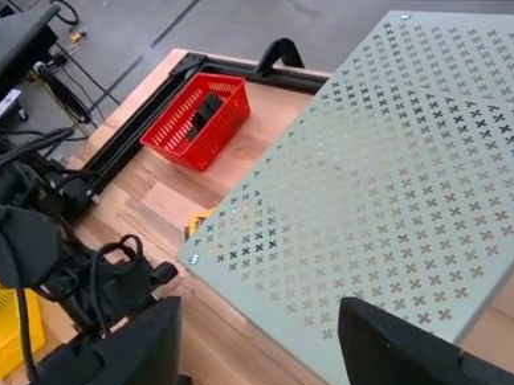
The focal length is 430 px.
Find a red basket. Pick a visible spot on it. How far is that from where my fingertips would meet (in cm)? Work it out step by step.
Where the fingertips would meet: pixel (262, 314), depth ≈ 10.9 cm
Red basket: pixel (195, 152), depth ≈ 61.0 cm
Ahead = object depth - fingertip depth = 61.0 - 10.9 = 50.1 cm
Right of the fingertips ≈ -4.6 cm
Down from the fingertips ≈ -14.3 cm
Total distance = sqrt(ahead^2 + right^2 + down^2) = sqrt(50.1^2 + (-4.6)^2 + (-14.3)^2) = 52.3 cm
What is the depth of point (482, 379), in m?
0.065
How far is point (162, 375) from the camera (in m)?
0.084
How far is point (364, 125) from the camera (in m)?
0.351
